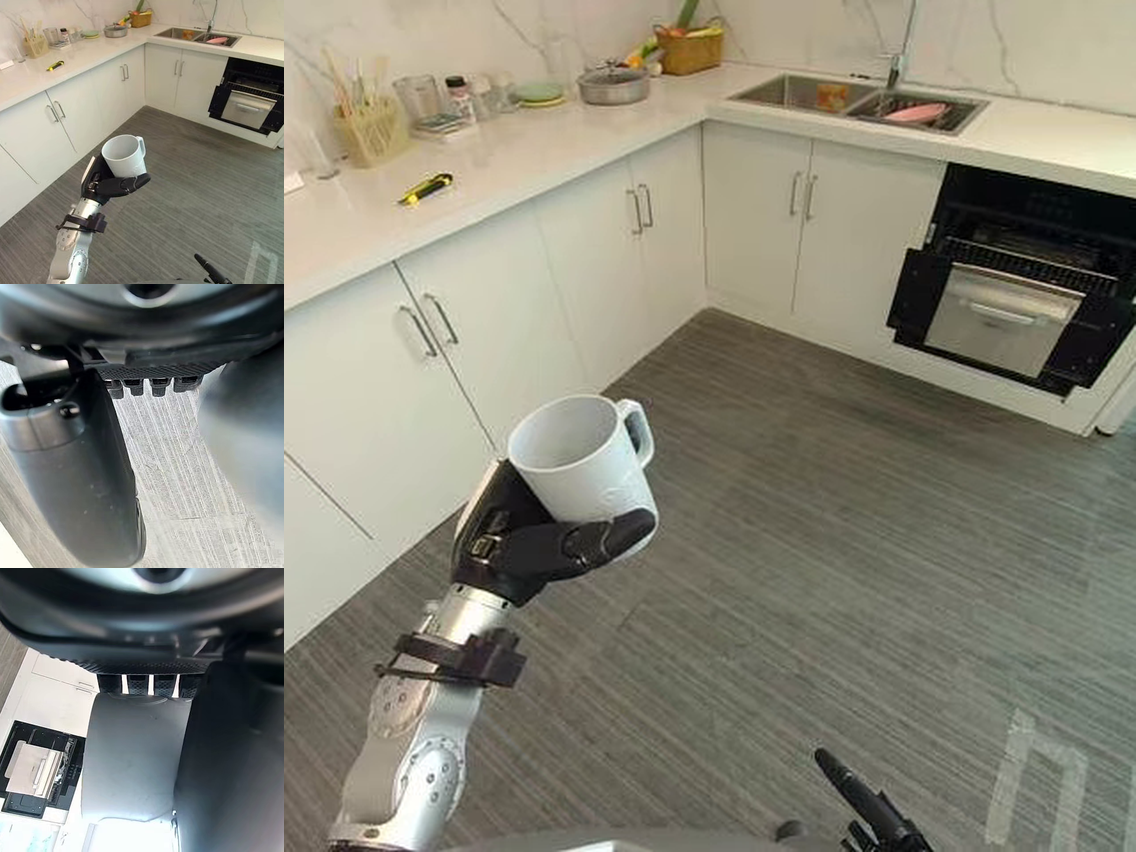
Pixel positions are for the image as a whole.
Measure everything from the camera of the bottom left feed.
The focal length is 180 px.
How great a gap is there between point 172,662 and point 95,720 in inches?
1.68

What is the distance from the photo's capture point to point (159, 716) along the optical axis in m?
0.080

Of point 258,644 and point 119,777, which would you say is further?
point 119,777

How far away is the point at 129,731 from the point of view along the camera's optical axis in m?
0.077

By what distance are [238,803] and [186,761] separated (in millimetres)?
19

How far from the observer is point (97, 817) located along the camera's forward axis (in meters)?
0.069

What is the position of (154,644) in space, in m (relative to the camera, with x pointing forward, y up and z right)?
(0.052, 0.019, 0.004)

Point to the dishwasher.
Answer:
[35, 771]

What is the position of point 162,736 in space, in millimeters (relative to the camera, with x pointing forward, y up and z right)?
(75, -11, 9)

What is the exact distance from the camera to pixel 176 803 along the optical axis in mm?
67

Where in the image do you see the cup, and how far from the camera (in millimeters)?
(129, 762), 72 millimeters

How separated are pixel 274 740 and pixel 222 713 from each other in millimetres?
13

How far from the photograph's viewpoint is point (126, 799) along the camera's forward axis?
0.069 meters

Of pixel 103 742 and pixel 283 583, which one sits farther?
pixel 103 742

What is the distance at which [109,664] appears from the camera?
0.071 metres

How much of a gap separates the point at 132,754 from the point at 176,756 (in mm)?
18

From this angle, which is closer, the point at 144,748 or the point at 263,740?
the point at 263,740

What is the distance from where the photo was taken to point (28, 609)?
0.045 metres

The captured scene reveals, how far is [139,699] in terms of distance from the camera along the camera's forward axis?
0.086m
